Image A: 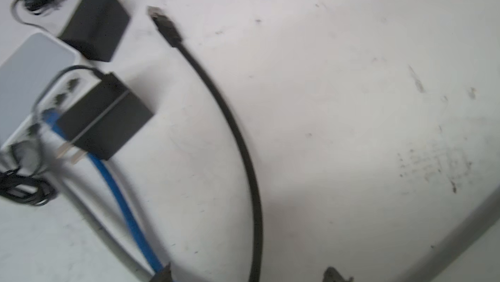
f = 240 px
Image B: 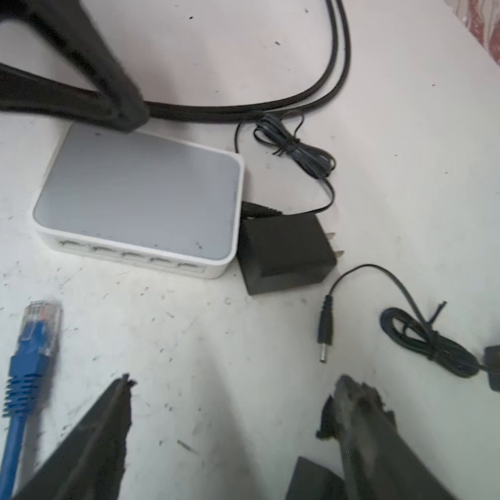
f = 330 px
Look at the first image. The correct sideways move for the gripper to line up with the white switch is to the left.
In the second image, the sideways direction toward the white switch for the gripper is left.
